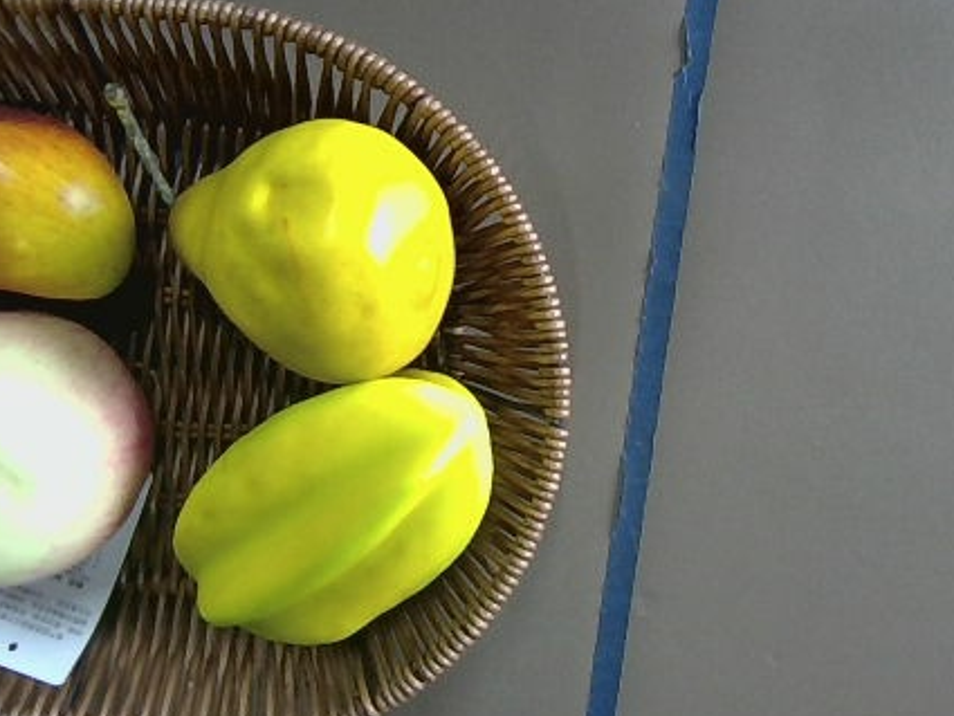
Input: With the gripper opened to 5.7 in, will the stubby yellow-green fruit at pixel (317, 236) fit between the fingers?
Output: Yes
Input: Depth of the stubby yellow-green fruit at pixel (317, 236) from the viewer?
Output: That's 26.5 cm.
